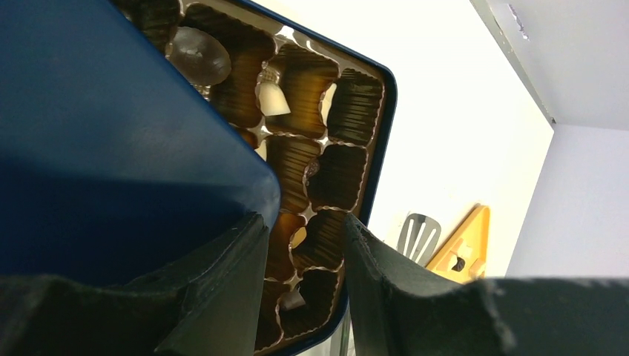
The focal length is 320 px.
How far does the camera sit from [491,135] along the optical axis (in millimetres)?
496

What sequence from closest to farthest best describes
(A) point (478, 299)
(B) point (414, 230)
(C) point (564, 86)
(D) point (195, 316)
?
(A) point (478, 299)
(D) point (195, 316)
(B) point (414, 230)
(C) point (564, 86)

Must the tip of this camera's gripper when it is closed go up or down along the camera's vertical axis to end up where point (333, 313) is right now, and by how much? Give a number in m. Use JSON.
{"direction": "down", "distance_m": 0.075}

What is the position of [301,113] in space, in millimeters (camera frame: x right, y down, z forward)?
(-7, -40, 187)

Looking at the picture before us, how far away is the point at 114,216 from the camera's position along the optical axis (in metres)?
0.104

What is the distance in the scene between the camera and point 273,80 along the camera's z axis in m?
0.194

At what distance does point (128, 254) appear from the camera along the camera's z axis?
4.31 inches

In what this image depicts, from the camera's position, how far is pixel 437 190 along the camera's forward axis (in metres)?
0.415

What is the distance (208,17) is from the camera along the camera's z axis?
0.129 m

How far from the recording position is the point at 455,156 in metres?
0.426

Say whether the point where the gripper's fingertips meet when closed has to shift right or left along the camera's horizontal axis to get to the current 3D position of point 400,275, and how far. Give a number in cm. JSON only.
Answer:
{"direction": "right", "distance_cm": 2.6}

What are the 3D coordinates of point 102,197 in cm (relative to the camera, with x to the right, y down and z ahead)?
(-6.7, 0.5, 10.1)

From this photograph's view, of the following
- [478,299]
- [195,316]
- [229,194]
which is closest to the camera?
[478,299]

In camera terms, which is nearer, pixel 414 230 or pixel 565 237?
pixel 414 230

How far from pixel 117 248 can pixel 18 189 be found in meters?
0.032

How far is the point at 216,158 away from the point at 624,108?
82.2 cm

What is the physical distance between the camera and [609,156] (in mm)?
742

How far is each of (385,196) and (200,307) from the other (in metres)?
0.283

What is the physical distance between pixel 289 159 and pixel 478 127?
0.369m

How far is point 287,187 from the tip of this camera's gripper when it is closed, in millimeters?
49

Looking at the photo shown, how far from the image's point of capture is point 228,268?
87 mm

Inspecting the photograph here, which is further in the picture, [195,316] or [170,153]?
[170,153]

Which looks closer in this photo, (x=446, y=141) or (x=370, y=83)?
(x=370, y=83)

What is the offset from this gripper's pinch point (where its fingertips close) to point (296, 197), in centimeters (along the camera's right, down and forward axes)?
(-0.5, -0.8, 4.1)

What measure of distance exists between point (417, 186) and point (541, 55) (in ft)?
1.164

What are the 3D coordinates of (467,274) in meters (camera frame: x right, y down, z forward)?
(0.284, 0.170, 0.585)

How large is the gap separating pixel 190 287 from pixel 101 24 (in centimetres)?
8.1
